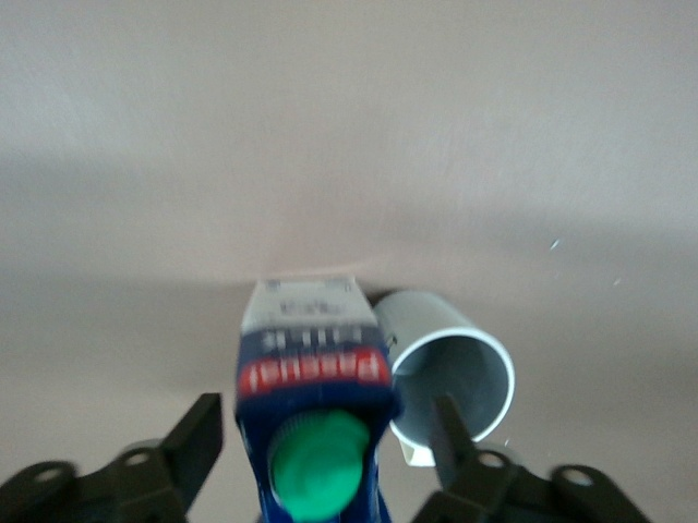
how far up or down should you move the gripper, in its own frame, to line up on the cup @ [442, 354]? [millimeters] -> down by 21
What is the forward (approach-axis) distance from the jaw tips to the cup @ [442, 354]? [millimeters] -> 164
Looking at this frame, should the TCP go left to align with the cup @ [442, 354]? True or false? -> False
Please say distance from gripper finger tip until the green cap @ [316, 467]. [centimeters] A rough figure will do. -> 2
